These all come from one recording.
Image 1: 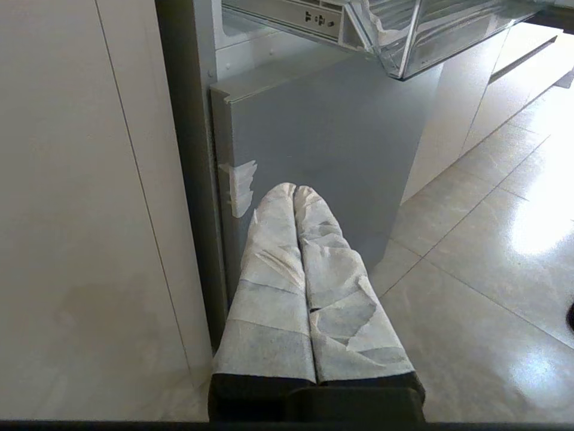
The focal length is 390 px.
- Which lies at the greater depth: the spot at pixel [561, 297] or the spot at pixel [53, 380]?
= spot at pixel [561, 297]
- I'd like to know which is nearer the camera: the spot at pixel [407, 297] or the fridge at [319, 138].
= fridge at [319, 138]
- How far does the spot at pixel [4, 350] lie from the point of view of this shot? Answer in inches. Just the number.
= 21.8
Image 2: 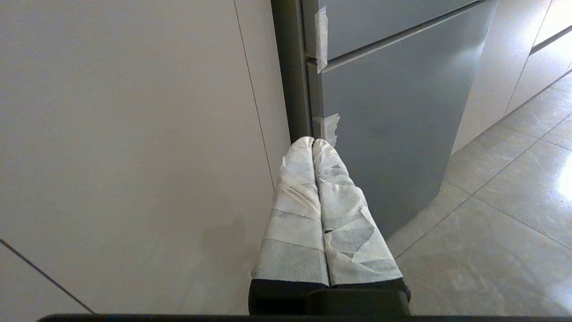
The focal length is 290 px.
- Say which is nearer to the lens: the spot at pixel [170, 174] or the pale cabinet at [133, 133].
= pale cabinet at [133, 133]
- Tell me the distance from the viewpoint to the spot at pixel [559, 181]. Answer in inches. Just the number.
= 51.1
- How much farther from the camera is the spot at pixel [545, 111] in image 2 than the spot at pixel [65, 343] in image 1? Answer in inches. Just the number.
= 39.1
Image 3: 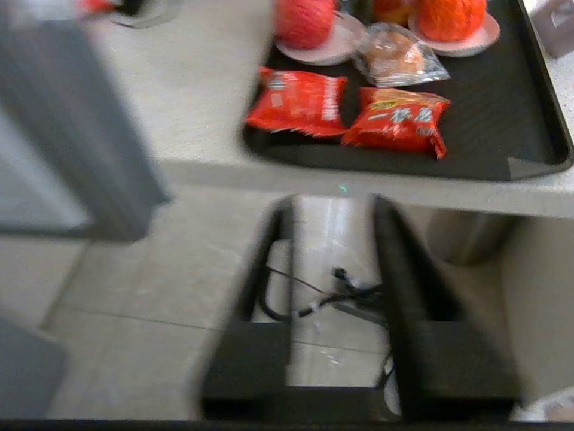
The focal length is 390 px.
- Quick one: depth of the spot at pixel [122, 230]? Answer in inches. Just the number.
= 14.7
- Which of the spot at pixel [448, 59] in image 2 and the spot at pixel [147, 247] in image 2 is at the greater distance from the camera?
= spot at pixel [448, 59] in image 2
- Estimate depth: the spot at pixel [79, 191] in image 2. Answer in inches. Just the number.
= 20.0
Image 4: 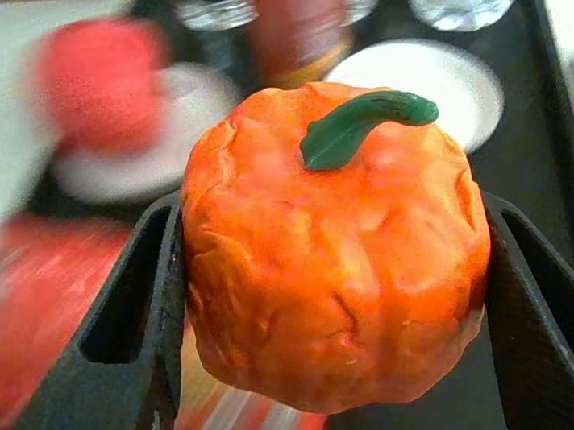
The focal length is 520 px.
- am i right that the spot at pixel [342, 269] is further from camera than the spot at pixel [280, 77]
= No
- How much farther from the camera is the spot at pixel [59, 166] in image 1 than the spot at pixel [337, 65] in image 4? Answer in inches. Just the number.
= 5.6
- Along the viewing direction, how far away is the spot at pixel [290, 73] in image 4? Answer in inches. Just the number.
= 12.7
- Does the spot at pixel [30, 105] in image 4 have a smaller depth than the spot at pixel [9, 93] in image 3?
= No
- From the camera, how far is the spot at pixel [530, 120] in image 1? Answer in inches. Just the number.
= 85.5
